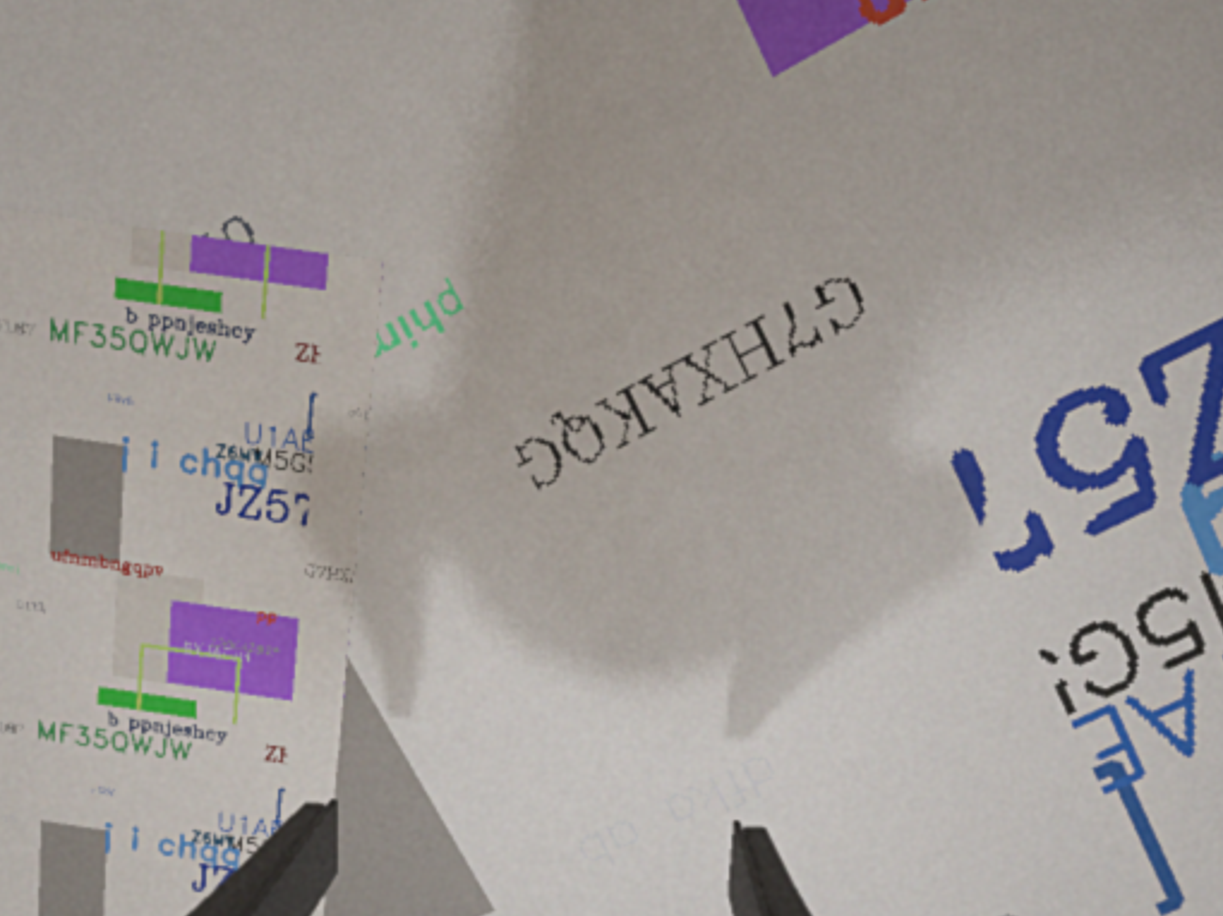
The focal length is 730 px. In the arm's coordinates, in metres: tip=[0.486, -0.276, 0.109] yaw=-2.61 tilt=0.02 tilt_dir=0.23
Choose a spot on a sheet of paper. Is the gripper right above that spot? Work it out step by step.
Sheet of paper: pixel (80, 617)
Going straight down, the gripper lands at: (556, 749)
Error right in the picture ≈ -0.101 m
Error up in the picture ≈ 0.022 m
Picture right, in the arm's axes = (cos(yaw), sin(yaw)) = (cos(-2.61), sin(-2.61)) = (-0.862, -0.507)
Picture up, in the arm's axes = (-sin(yaw), cos(yaw)) = (0.507, -0.862)
Move = error right × picture right + error up × picture up = -0.101 × (-0.862, -0.507) + 0.022 × (0.507, -0.862) = (0.098, 0.032) m
Goal = tip + move = (0.486, -0.276) + (0.098, 0.032) = (0.584, -0.244) m
Length of the move = √(0.098² + 0.032²) = 0.103 m
Lined up (within 0.02 m)? 0.103 ≥ 0.02, so no
